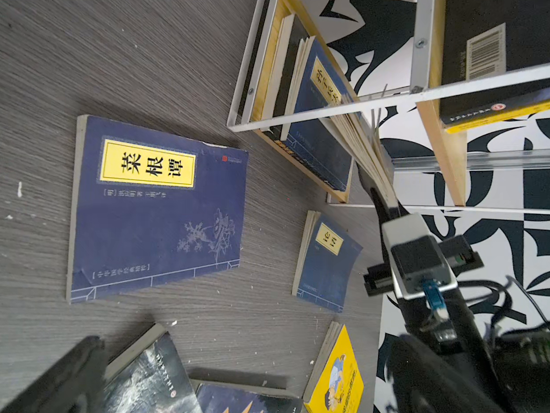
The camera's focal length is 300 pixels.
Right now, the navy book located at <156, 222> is 19.5 centimetres from the gripper tips.
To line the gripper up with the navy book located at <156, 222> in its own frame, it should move 7.8 centimetres left and 6.3 centimetres down.
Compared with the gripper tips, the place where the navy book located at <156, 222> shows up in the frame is higher.
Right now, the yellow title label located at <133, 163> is 19.4 centimetres from the gripper tips.
